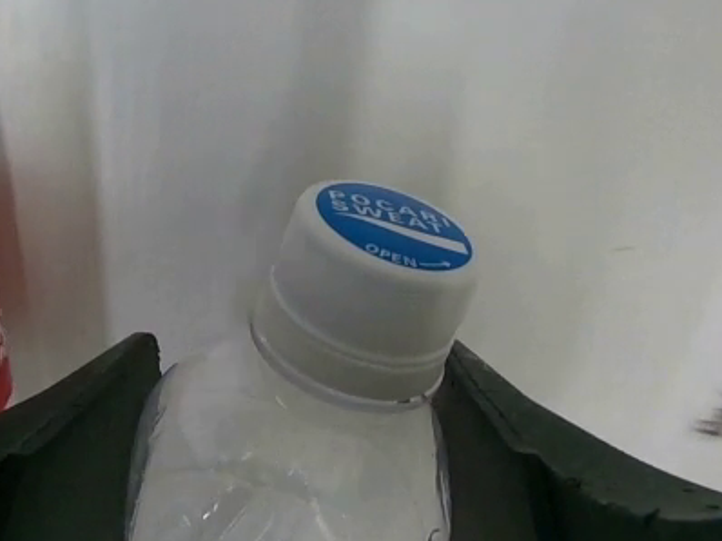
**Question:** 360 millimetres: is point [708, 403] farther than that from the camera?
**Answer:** nope

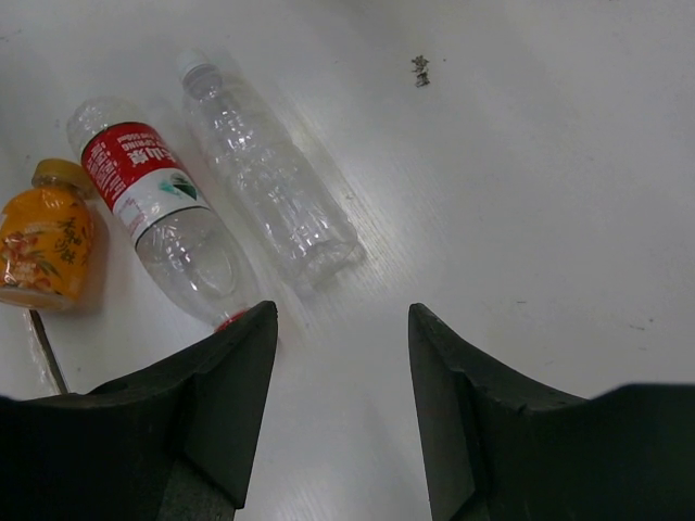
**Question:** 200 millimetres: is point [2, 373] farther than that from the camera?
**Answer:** yep

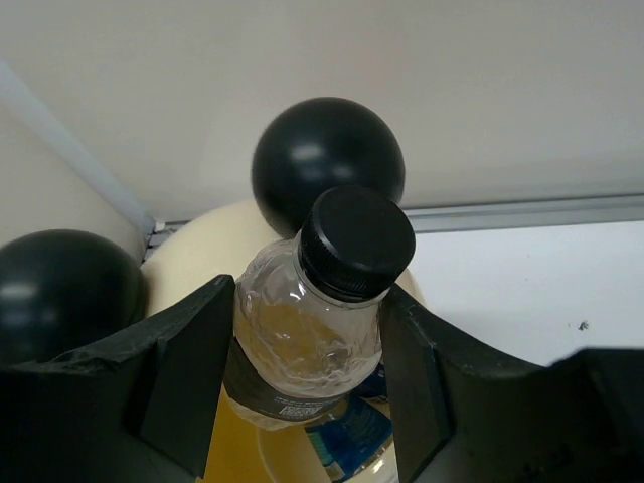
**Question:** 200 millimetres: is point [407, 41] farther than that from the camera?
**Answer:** yep

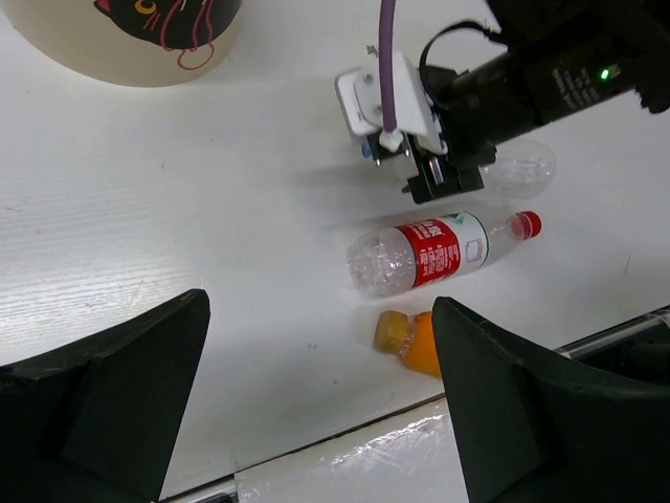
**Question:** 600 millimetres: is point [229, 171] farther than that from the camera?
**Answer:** nope

